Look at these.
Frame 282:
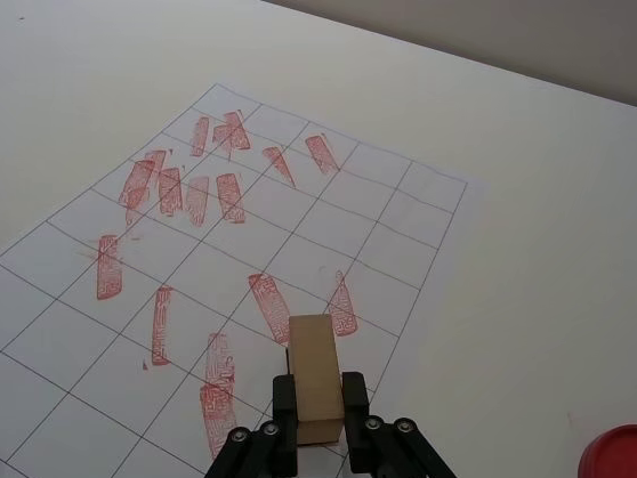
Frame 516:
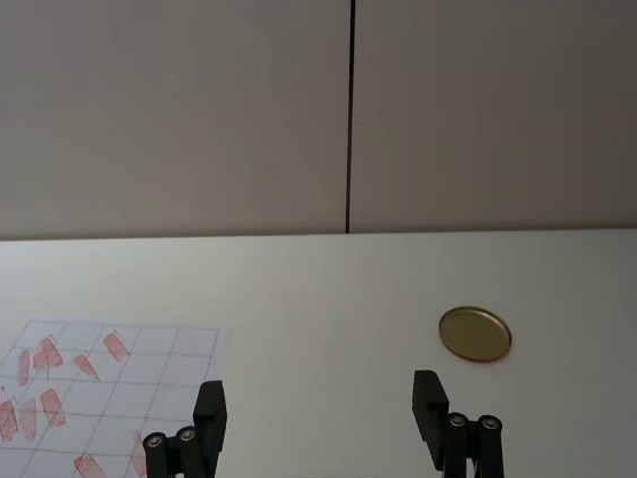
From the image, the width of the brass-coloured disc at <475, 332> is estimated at 6 cm.
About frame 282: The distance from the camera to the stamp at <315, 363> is 17 cm.
